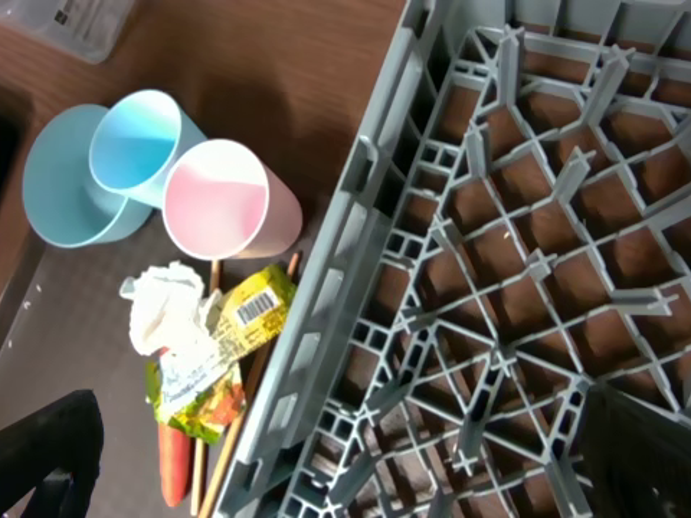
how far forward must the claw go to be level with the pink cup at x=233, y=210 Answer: The along-axis distance from the fingertips to the pink cup at x=233, y=210 works out to 24.5 cm.
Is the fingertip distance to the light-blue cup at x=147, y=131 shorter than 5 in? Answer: No
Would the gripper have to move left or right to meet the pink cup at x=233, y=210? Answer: To bring the tool in line with the pink cup at x=233, y=210, nudge it left.
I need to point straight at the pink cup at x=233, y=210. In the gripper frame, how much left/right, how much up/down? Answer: To line the gripper up with the pink cup at x=233, y=210 in its own frame, it should move 7.9 cm to the left and 3.8 cm down.
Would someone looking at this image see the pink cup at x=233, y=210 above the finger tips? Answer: Yes.
